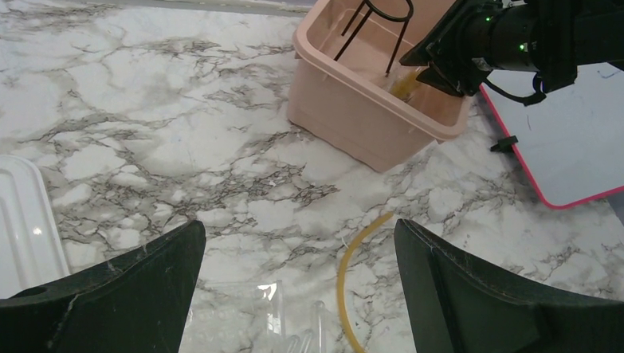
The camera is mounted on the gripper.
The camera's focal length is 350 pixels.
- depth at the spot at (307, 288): 39.2 cm
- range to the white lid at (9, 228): 31.9 cm
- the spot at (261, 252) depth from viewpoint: 39.5 cm
